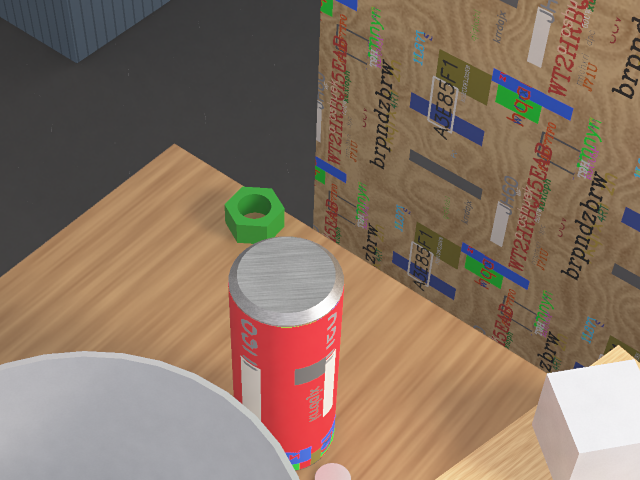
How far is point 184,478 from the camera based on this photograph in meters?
0.586

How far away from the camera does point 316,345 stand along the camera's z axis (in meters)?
0.540

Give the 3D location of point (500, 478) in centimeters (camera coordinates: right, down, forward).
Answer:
(9.5, 12.5, 62.1)

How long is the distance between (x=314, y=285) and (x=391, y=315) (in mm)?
167

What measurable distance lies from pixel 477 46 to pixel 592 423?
0.303 m

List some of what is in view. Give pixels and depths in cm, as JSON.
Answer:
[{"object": "can", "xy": [288, 341], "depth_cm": 53.1}]

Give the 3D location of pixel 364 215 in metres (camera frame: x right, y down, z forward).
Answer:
(0.037, -0.021, 0.992)

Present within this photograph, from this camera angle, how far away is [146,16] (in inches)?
71.57

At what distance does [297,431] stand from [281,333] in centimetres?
8.2

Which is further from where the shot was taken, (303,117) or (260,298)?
(303,117)

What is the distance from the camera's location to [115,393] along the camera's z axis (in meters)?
0.545

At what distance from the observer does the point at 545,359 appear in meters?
0.949

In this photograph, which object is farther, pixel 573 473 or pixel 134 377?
pixel 573 473

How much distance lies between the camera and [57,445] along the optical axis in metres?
0.572

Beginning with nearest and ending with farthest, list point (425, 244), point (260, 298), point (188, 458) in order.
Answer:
point (260, 298) → point (188, 458) → point (425, 244)

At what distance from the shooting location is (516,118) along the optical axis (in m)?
0.809

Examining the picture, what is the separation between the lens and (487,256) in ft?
3.013

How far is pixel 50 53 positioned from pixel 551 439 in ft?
4.315
